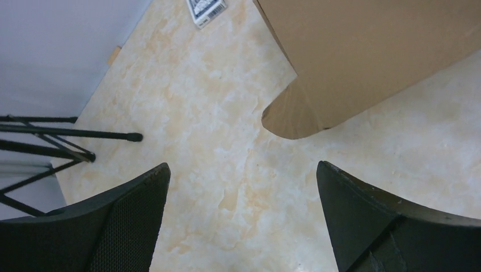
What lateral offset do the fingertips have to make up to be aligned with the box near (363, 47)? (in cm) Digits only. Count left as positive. -9.3
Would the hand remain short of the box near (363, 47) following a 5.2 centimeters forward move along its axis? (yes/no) Yes
